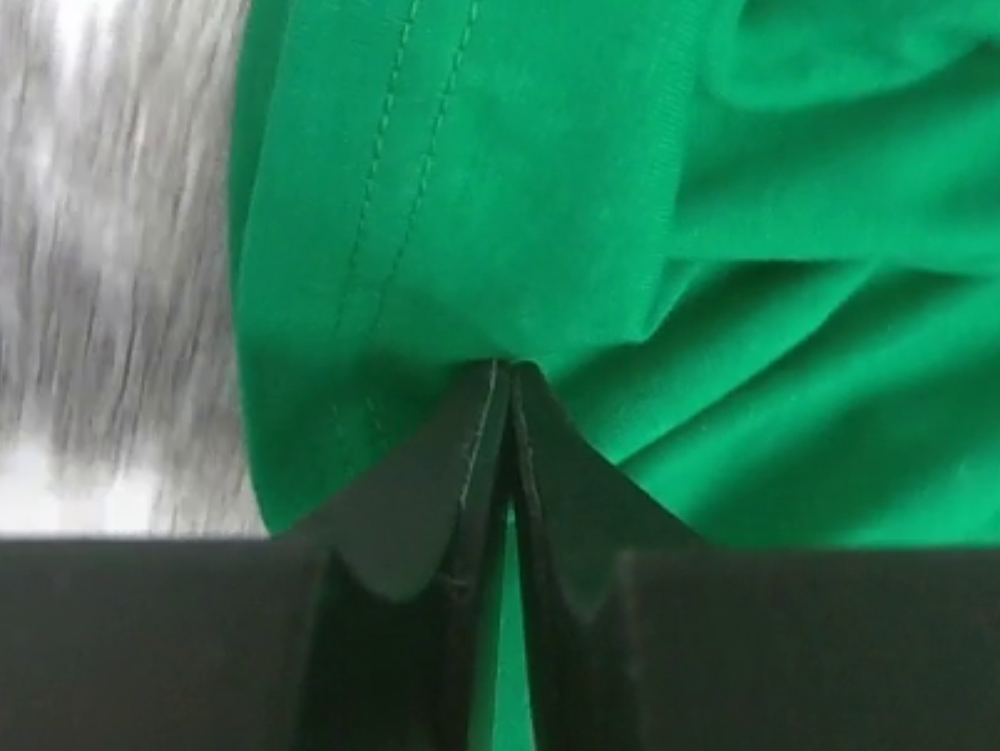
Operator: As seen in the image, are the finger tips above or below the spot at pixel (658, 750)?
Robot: Above
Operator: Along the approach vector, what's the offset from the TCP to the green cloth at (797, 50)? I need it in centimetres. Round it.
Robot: 2
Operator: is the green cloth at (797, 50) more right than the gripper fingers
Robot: Yes
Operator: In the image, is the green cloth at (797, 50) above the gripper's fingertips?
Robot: Yes
